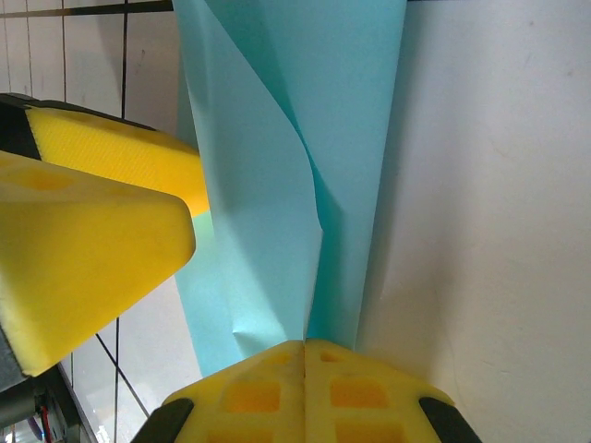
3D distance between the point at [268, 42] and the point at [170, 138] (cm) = 5
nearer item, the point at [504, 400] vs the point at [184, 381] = point at [504, 400]
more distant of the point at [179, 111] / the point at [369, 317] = point at [179, 111]
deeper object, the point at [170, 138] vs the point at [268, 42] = point at [170, 138]
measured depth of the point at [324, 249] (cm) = 9
